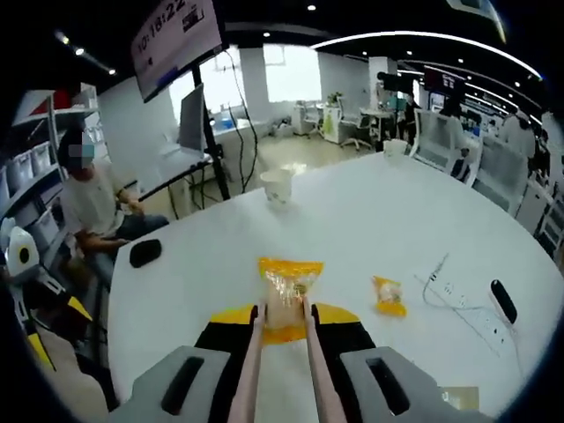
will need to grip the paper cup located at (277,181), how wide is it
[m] Approx. 0.059 m.
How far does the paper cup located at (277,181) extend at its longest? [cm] Approx. 8.6 cm.
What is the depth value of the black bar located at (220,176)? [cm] Approx. 74.8 cm.
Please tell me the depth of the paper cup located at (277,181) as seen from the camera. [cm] Approx. 41.2 cm.
